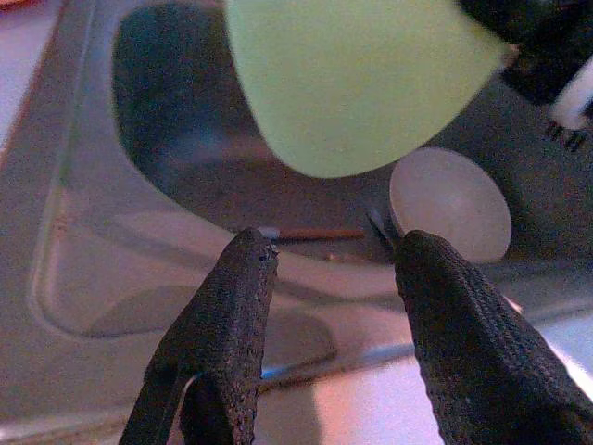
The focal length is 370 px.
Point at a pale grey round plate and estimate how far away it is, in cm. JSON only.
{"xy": [451, 205], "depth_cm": 51.5}
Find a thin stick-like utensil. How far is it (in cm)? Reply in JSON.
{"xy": [315, 235], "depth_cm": 41.9}
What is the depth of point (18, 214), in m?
0.123
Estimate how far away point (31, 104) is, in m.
0.169
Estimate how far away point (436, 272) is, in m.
0.083
